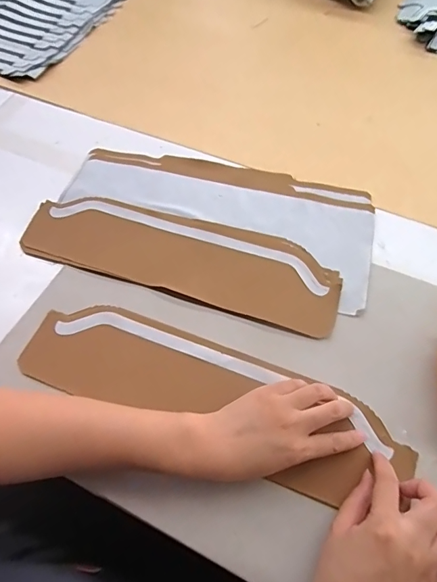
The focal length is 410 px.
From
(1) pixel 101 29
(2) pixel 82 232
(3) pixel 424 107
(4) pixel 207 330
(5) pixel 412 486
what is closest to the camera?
(5) pixel 412 486

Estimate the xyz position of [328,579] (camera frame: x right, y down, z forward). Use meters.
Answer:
(0.086, 0.225, 0.329)

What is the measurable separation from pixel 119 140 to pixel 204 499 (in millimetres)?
516

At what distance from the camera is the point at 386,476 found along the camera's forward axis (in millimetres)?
357

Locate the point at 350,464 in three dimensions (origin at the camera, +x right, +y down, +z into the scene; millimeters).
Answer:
(127, 167, 400)

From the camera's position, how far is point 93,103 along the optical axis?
0.812 m

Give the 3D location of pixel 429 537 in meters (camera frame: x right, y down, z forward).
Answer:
(0.168, 0.195, 0.331)

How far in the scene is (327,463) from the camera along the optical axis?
40.4cm

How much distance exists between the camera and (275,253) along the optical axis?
0.522m

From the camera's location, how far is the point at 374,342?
1.503 ft

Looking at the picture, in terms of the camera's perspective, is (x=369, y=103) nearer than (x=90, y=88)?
Yes

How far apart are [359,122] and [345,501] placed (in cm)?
54.5

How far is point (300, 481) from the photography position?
1.294ft

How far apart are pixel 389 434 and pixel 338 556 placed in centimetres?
12.8

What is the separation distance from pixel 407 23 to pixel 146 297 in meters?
0.737

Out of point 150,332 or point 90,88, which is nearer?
point 150,332

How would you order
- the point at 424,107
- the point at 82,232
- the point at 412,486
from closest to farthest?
1. the point at 412,486
2. the point at 82,232
3. the point at 424,107

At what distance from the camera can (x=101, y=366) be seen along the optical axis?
464 mm

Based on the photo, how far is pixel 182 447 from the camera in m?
0.367

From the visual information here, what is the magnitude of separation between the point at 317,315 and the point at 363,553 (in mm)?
237

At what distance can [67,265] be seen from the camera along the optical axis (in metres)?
0.528

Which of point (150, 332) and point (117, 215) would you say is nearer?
point (150, 332)

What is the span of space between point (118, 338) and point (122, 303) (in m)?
0.045
